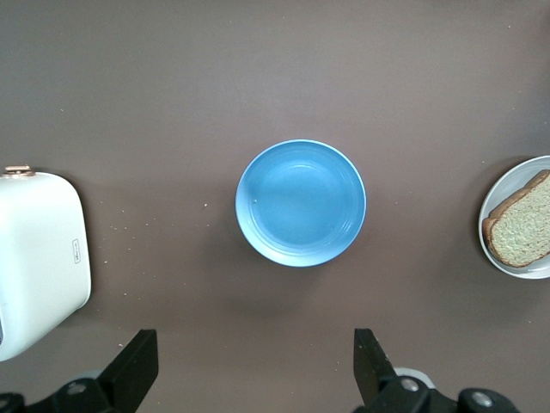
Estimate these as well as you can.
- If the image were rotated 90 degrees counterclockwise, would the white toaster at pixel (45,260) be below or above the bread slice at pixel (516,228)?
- Below
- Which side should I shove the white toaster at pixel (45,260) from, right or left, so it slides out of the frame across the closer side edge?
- Right
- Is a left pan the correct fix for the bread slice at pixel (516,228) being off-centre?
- No
